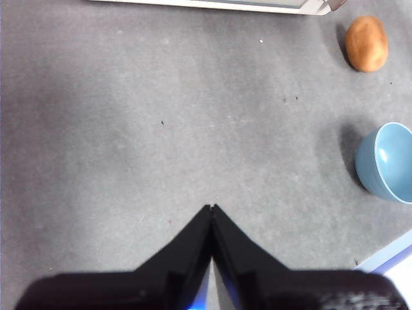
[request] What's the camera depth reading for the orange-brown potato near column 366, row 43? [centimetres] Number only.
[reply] 47
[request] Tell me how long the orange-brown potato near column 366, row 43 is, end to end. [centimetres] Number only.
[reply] 9
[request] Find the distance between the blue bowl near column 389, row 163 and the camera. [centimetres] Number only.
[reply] 47
